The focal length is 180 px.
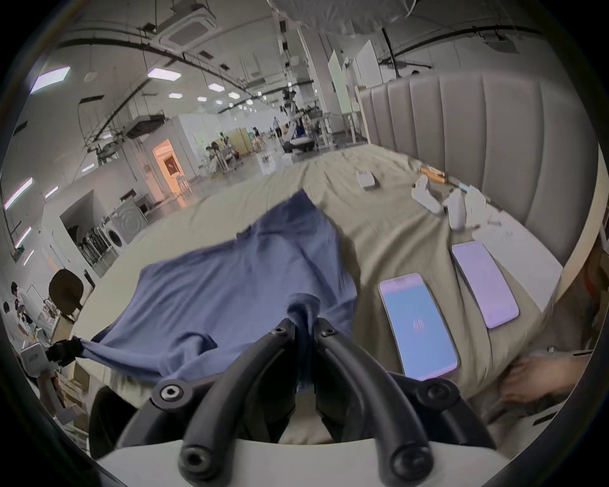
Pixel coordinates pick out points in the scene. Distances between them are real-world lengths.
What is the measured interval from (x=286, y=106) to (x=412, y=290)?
416.3 centimetres

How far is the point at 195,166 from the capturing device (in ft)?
18.74

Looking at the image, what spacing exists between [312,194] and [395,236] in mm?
323

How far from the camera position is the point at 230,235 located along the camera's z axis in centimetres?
50.6

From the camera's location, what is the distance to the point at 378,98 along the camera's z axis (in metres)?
0.62

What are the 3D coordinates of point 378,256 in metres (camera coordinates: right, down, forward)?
(0.126, 0.022, 0.292)

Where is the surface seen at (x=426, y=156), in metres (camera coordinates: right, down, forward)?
(0.447, -0.320, 0.514)

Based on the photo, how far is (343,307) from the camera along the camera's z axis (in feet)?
0.75

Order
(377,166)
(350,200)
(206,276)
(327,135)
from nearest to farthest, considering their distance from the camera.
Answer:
(206,276) → (350,200) → (377,166) → (327,135)

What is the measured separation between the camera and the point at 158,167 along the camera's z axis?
17.172ft

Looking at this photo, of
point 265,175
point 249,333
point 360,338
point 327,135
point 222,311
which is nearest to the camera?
point 360,338

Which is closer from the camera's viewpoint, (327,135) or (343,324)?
(343,324)

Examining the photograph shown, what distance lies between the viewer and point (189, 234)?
619 mm

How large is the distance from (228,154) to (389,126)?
21.807ft

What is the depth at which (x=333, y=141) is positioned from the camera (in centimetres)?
400.7

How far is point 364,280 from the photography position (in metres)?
0.27

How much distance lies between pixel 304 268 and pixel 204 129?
324.17 inches

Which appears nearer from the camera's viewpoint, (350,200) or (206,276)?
(206,276)

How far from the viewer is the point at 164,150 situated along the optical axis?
5065mm

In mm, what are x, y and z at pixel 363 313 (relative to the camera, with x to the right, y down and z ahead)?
(79, 95, 226)

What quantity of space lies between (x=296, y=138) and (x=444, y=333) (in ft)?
13.98

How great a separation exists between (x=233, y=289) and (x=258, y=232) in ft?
0.50

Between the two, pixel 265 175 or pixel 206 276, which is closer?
pixel 206 276
